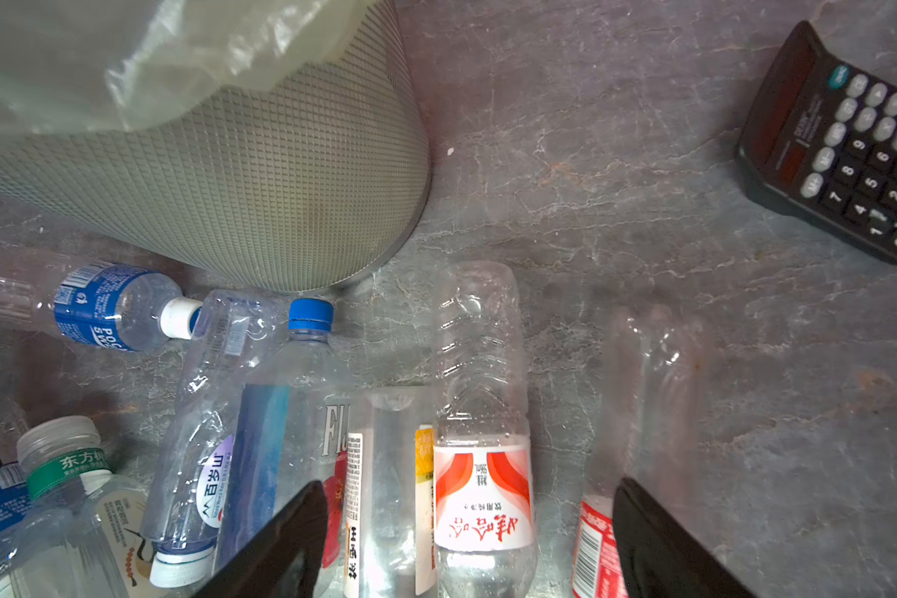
**Question:** If the white-capped bottle @ column 86, row 301 were slid straight toward the calculator @ column 850, row 152, would it move left or right across the image?
**Answer:** Right.

**Question:** Suppose the image is mirrored across its vertical midline. Is the calculator @ column 850, row 152 then left or right of centre?
**Answer:** Left.

**Question:** In top-left-origin pixel coordinates, would checking whether the y of the white-capped bottle @ column 86, row 301 is below the y of the calculator @ column 850, row 152 numerically return true?
**Answer:** No.

**Question:** I want a half-size crop that excludes the white-capped bottle @ column 86, row 301. Which half do I discard, right or left?
**Answer:** Left.

